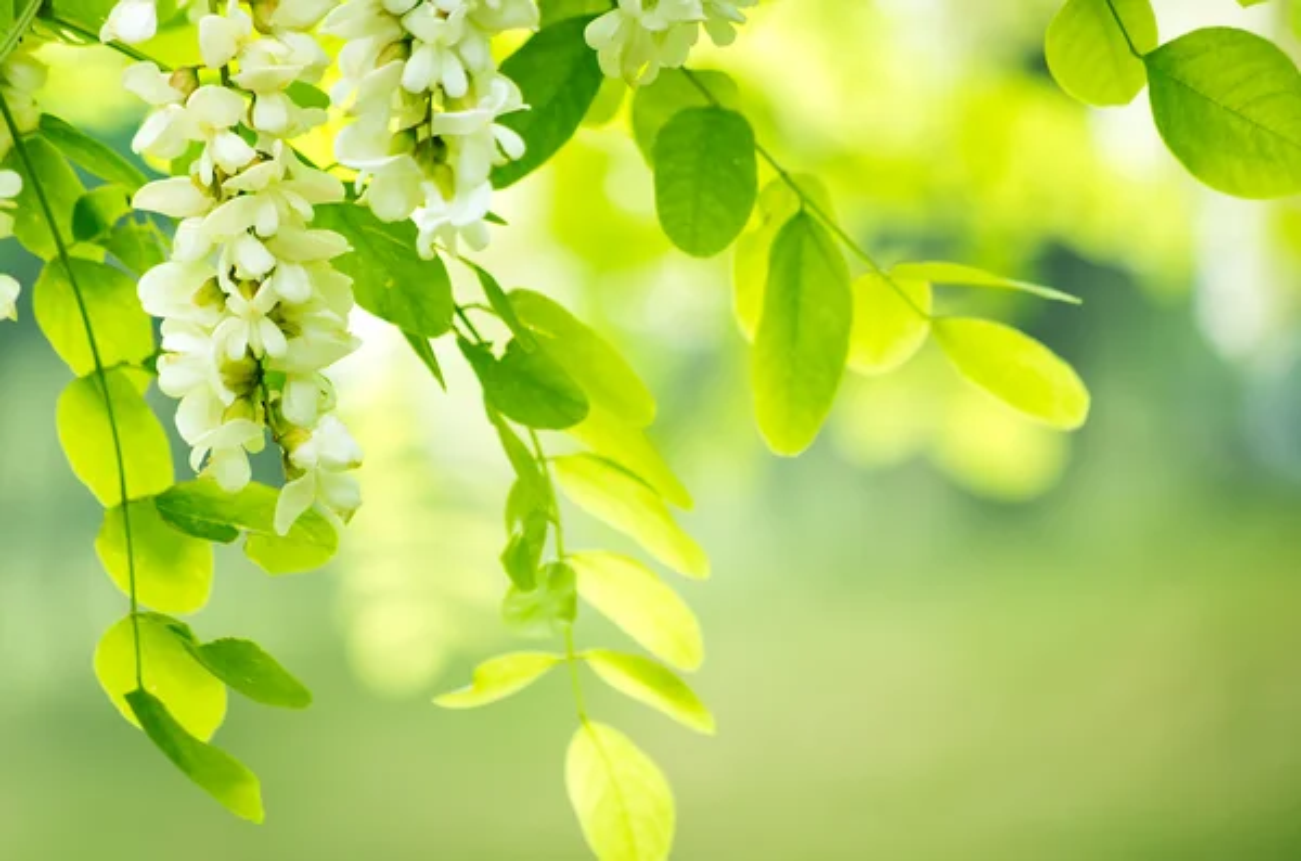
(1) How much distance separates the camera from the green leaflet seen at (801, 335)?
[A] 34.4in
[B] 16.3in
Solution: [B]
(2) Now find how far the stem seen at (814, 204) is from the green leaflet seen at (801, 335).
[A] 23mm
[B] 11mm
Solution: [A]
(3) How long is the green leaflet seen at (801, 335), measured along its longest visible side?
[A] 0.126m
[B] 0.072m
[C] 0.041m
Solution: [C]
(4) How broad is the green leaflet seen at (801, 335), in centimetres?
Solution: 1.6cm.
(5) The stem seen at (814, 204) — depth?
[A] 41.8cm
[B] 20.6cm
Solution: [A]
